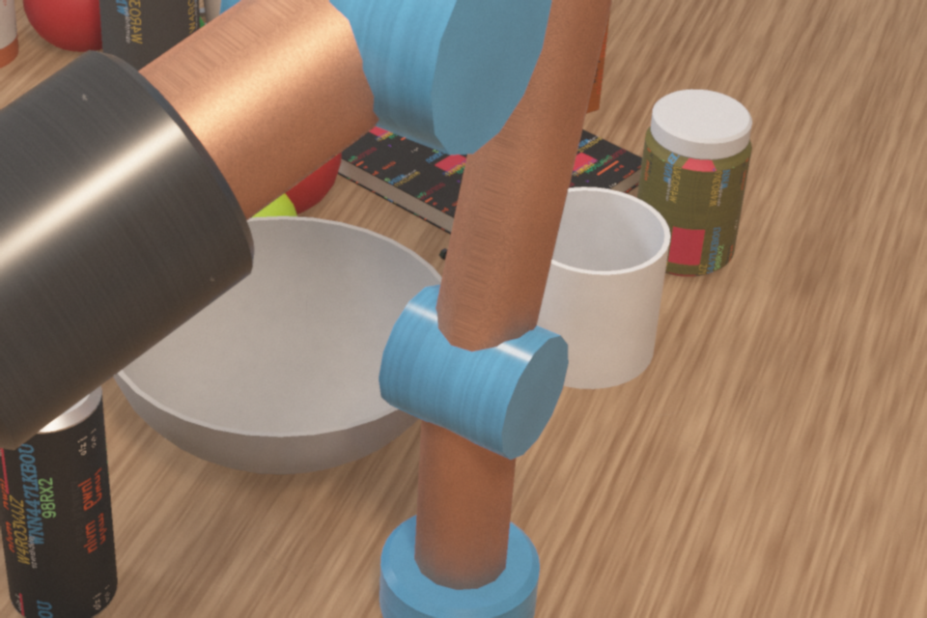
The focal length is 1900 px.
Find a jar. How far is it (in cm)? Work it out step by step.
Position in the image: (697, 176)
Endpoints: (679, 276), (705, 91)
Apparent size = √((705 - 679)² + (276 - 91)²) = 187 px
True size ≈ 11.4 cm
Distance from the camera = focal length · true size / apparent size = 1900 · 11.4 / 187 = 115.8 cm
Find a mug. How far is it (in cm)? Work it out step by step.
Position in the image: (605, 301)
Endpoints: (588, 388), (616, 191)
Apparent size = √((616 - 588)² + (388 - 191)²) = 199 px
True size ≈ 11.7 cm
Distance from the camera = focal length · true size / apparent size = 1900 · 11.7 / 199 = 111.7 cm
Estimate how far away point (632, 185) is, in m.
1.266
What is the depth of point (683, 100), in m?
1.159
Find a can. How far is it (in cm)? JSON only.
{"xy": [60, 518], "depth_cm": 88.4}
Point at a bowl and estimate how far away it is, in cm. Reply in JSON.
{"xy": [286, 353], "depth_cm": 110.1}
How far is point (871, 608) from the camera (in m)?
0.971
